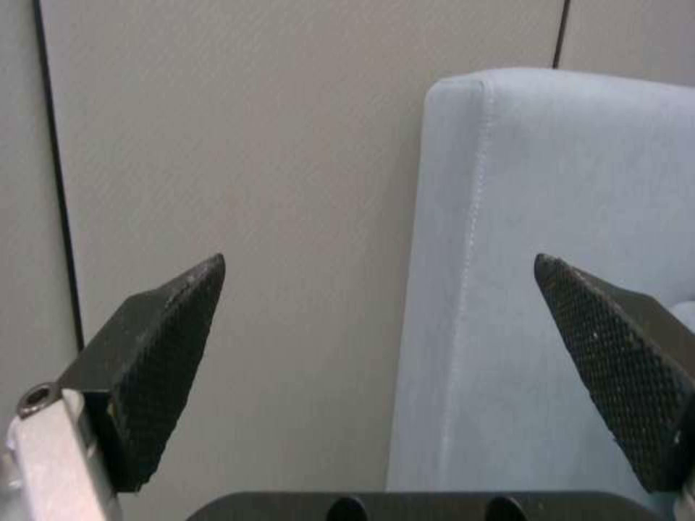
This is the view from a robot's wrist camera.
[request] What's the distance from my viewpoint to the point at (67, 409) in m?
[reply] 0.064 m
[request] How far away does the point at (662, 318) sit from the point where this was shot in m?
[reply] 0.081 m
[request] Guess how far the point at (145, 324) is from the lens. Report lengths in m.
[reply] 0.082 m
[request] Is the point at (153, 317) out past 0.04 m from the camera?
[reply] yes
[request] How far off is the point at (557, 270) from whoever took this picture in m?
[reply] 0.106 m
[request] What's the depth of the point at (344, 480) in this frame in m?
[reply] 0.421 m
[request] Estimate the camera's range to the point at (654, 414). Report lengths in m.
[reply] 0.073 m
